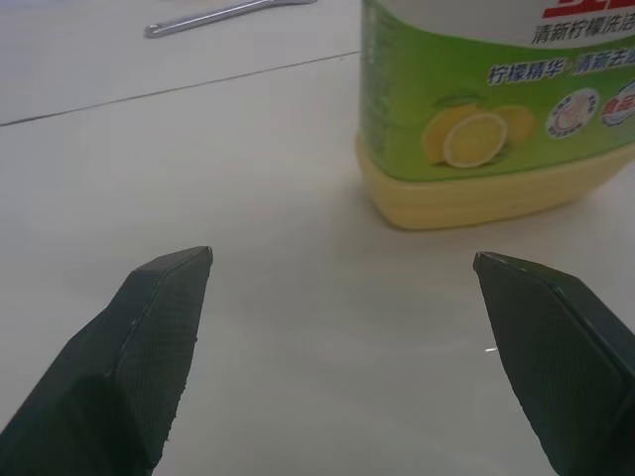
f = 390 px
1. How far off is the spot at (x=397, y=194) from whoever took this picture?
It's roughly 170 mm from the lens.
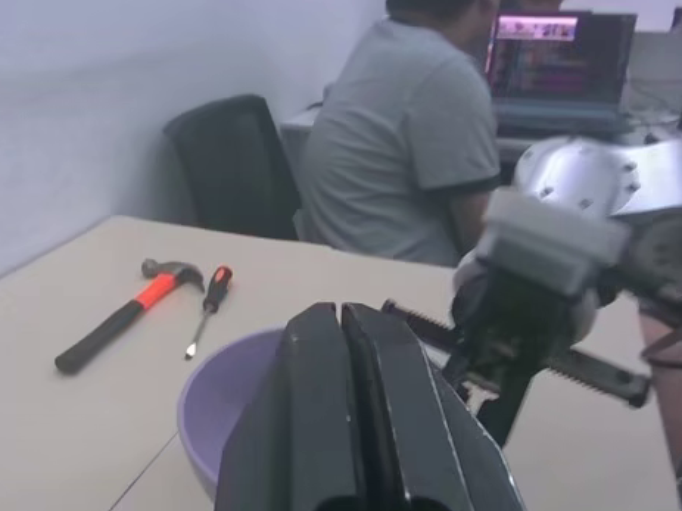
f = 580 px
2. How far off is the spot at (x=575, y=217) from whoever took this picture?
It's roughly 239 mm from the lens.
